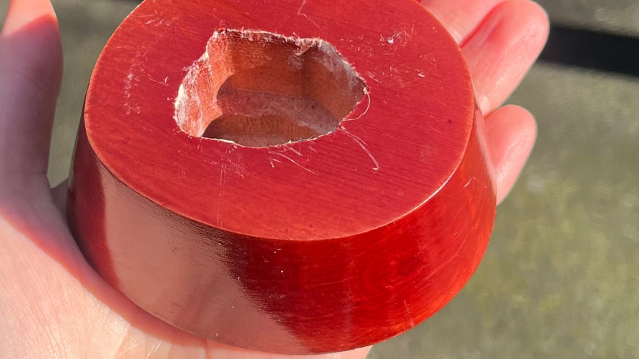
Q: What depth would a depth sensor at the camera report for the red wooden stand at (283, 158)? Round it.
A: around 26 cm
